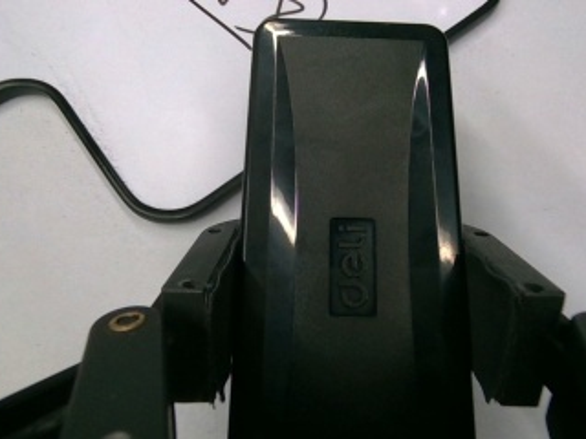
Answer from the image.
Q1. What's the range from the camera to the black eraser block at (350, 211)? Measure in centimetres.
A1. Approximately 7.7 cm

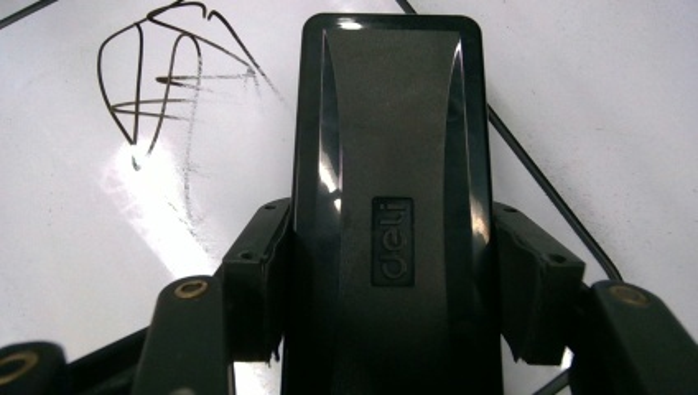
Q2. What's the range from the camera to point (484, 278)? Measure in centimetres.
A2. Approximately 7.4 cm

